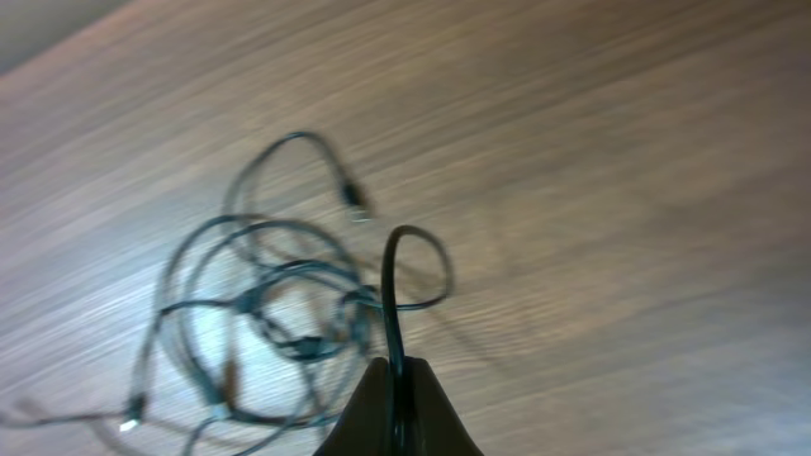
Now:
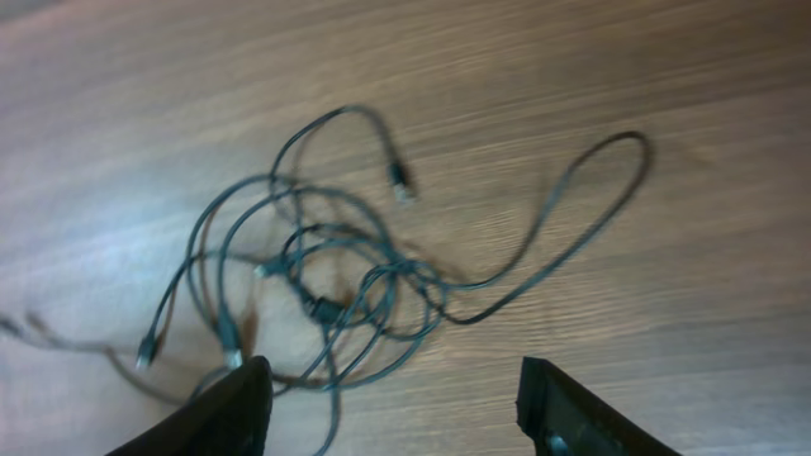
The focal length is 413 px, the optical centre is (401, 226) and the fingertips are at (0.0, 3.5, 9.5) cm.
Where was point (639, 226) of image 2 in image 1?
[601, 209]
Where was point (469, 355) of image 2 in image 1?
[452, 368]
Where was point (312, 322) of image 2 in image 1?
[289, 359]
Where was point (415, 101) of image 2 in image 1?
[357, 117]
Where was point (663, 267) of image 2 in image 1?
[633, 248]
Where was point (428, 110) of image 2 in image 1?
[372, 124]
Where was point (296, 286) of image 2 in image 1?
[266, 324]
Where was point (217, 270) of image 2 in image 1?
[187, 319]
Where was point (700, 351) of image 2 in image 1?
[687, 330]
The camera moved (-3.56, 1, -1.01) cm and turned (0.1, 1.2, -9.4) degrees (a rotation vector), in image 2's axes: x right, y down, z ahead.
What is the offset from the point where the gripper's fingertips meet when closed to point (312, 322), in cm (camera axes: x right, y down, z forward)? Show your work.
In image 1: (289, 359)
Lens distortion: small
With the camera's turn undone = (289, 359) rotated by (-0.1, -1.2, 9.4) degrees = (259, 340)
Parallax in x = 259 - 312 = -53 px
Pixels from centre = 259 - 401 = -142 px
Depth = (focal length * move right - pixels from centre * move ahead) / parallax = (413 * (-3.56) - (-142) * (-1.01)) / (-53) = (-1470.28 - 143.42) / (-53) = -1613.7 / (-53) = 30.4 cm
Right of the camera = (x - centre x) * depth / focal length = (312 - 401) * 30.4 / 413 = -6.6 cm
Down from the camera = (y - centre y) * depth / focal length = (322 - 226) * 30.4 / 413 = 7.1 cm
From the fingertips = (right, down, depth) - fingertips = (-6.6, 7.1, 30.4) - (0.0, 3.5, 9.5) = (-6.6, 3.6, 20.9) cm
Would the fingertips close on that exact spot? no
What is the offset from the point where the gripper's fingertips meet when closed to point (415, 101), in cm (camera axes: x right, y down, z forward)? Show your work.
In image 1: (357, 117)
Lens distortion: small
With the camera's turn undone = (357, 117) rotated by (-0.1, -1.2, 9.4) degrees = (367, 111)
Parallax in x = 367 - 415 = -48 px
Pixels from centre = 367 - 401 = -34 px
Depth = (focal length * move right - pixels from centre * move ahead) / parallax = (413 * (-3.56) - (-34) * (-1.01)) / (-48) = (-1470.28 - 34.34) / (-48) = -1504.62 / (-48) = 31.3 cm
Right of the camera = (x - centre x) * depth / focal length = (415 - 401) * 31.3 / 413 = 1.1 cm
Down from the camera = (y - centre y) * depth / focal length = (101 - 226) * 31.3 / 413 = -9.5 cm
From the fingertips = (right, down, depth) - fingertips = (1.1, -9.5, 31.3) - (0.0, 3.5, 9.5) = (1.1, -13.0, 21.8) cm
Would the fingertips close on that exact spot? no
